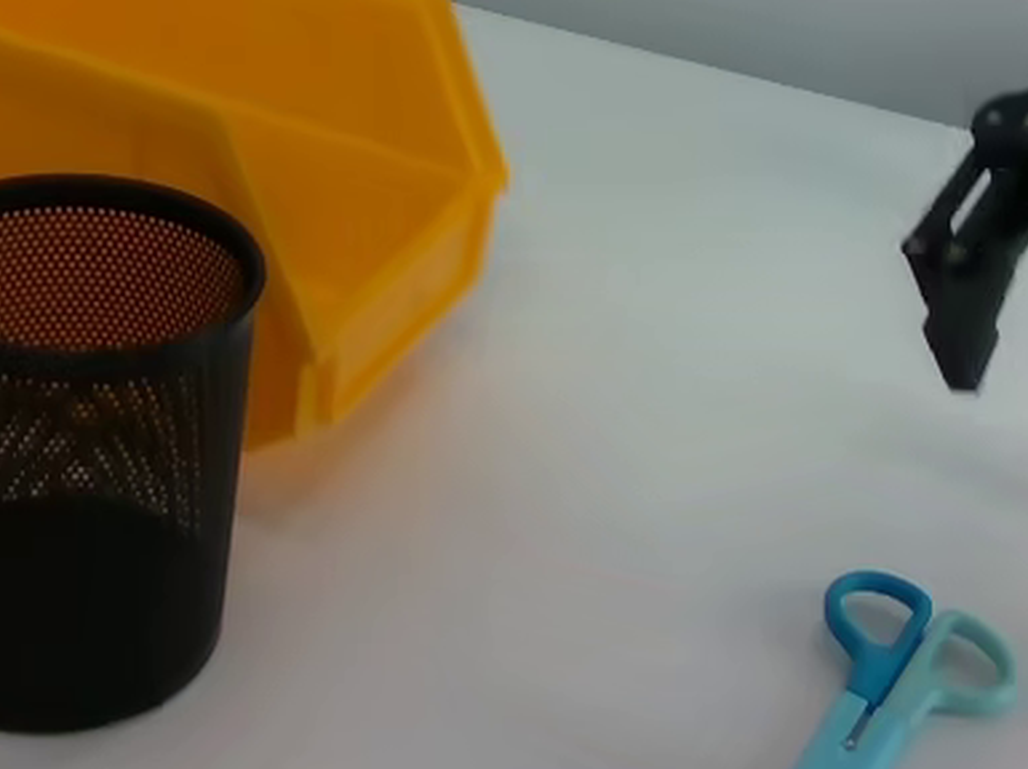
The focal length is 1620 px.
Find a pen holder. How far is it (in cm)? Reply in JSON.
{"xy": [70, 489], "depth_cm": 34.7}
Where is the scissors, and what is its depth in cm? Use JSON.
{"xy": [893, 679], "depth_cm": 42.4}
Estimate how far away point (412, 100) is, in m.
0.531
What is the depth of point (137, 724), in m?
0.379
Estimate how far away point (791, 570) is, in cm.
47.1
